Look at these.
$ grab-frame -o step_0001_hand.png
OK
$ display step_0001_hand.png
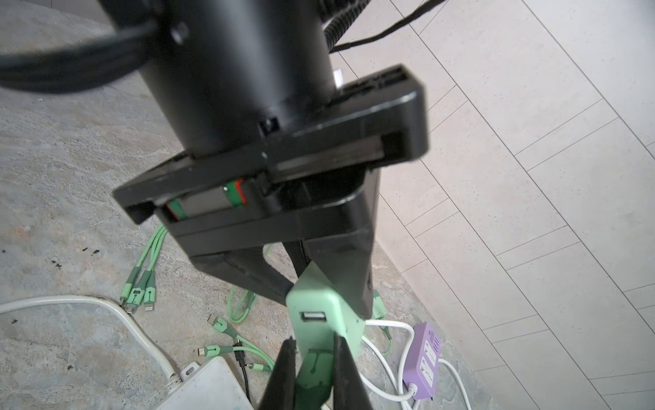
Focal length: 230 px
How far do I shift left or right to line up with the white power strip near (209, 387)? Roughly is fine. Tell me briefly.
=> Close to 4 inches to the left.
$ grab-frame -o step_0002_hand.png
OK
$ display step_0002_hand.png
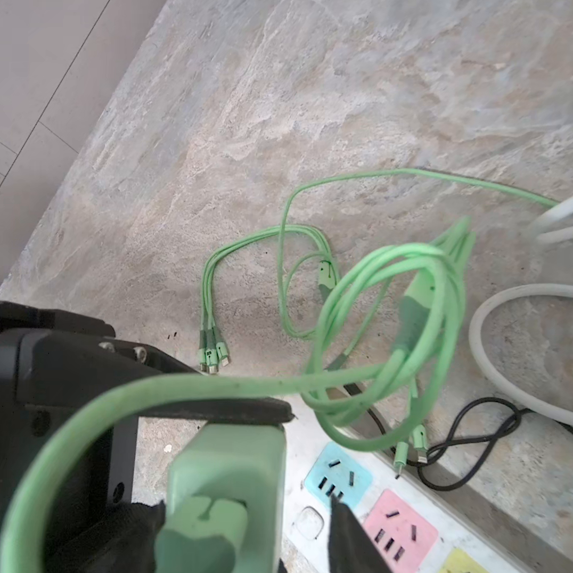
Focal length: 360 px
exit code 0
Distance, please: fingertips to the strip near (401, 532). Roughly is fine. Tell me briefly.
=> Roughly 6 inches.
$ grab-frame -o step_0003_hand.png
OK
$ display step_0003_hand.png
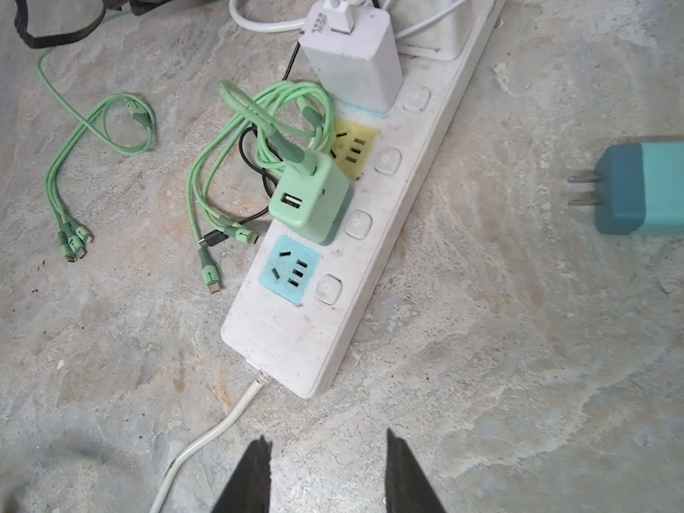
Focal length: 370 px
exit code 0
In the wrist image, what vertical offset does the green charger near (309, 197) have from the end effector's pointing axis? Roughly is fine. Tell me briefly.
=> Move 1 inch up.
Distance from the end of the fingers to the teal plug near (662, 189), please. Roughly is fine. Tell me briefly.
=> About 8 inches straight-line.
